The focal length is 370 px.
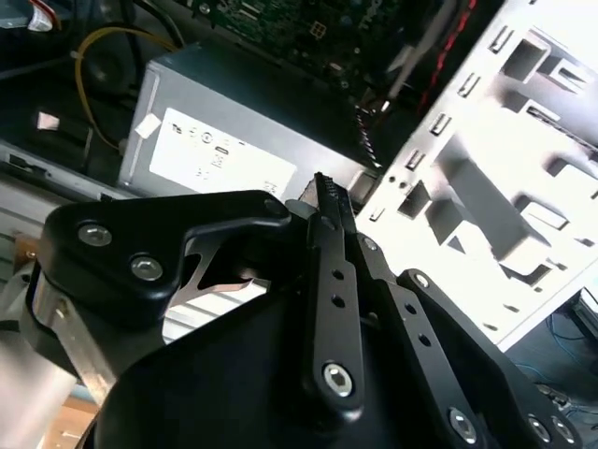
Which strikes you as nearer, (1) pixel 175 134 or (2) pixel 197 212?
(2) pixel 197 212

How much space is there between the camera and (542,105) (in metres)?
0.336

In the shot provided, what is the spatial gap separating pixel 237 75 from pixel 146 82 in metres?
0.069

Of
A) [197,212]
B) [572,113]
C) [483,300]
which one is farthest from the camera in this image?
[483,300]

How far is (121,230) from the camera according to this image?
0.081 meters

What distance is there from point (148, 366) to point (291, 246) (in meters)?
0.062

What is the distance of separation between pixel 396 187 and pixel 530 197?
26.1 centimetres

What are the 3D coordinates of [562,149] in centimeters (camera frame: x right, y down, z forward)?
(25.8, -7.1, 35.8)

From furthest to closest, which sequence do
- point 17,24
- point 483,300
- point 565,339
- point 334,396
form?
point 565,339, point 483,300, point 17,24, point 334,396

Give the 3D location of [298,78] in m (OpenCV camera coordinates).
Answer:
(0.001, -0.127, 0.327)

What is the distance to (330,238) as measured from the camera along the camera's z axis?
113 millimetres

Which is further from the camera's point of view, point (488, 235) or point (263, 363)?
point (488, 235)

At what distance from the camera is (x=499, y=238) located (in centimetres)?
27.3

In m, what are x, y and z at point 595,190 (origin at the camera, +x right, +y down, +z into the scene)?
(0.301, -0.031, 0.370)

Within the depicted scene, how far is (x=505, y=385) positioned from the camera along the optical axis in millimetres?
86

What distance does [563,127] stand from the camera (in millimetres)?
347

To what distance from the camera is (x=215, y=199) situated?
106 millimetres

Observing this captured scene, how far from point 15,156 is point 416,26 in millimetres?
240

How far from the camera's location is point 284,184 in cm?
22.3

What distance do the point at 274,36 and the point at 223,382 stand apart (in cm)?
30.7

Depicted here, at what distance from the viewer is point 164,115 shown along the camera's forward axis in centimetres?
20.4

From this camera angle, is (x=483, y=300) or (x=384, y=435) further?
(x=483, y=300)
